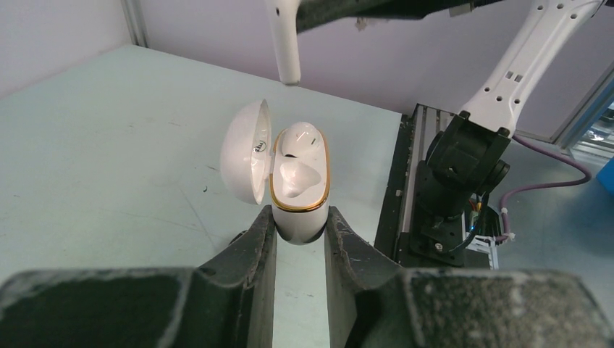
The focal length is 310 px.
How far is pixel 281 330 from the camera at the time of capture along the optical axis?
0.322 metres

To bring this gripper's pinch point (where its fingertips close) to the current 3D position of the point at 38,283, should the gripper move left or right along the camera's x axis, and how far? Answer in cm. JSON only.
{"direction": "left", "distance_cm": 2.7}

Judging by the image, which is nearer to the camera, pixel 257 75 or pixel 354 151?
pixel 354 151

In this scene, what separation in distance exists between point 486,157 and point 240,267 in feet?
1.166

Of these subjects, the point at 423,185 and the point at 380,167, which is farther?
the point at 380,167

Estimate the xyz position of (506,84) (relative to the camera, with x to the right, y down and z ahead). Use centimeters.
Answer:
(22.5, -10.3, 35.2)

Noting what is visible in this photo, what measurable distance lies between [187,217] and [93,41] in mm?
580

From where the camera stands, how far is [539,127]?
2.136 feet

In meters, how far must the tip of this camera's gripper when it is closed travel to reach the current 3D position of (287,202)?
0.041

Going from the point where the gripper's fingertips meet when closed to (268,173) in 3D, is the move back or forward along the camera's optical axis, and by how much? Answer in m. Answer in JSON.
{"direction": "back", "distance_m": 0.030}

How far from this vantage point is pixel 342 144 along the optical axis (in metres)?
0.570

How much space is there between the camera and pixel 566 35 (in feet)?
1.119

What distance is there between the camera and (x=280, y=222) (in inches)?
4.55

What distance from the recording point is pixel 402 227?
0.439m

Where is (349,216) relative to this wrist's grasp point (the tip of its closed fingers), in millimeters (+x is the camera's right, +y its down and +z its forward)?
(60, 42, 296)

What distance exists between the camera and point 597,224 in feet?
1.585

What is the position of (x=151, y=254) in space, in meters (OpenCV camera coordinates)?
(-0.188, 0.095, 0.369)

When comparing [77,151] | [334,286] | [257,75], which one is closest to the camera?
[334,286]

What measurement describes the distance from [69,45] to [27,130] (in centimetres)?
26.1

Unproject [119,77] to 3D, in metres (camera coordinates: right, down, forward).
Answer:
(-0.409, -0.210, 0.664)

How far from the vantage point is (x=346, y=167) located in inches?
20.61

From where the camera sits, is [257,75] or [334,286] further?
[257,75]

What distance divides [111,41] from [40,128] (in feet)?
1.151

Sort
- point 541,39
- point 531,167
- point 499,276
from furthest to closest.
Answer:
point 531,167 → point 541,39 → point 499,276

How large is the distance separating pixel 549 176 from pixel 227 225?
1.867 ft

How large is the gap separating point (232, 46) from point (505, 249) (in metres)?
0.699

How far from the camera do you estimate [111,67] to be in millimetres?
692
